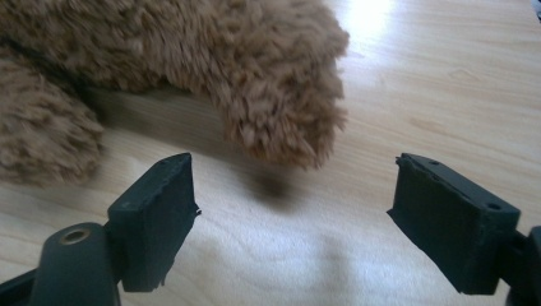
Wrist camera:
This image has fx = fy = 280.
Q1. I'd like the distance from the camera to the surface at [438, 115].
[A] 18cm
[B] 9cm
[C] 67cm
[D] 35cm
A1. A

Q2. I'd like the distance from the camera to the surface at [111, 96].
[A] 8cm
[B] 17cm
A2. B

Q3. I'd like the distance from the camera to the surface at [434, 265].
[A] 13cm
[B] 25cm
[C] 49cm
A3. A

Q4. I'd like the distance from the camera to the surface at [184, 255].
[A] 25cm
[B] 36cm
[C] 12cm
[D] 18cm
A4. C

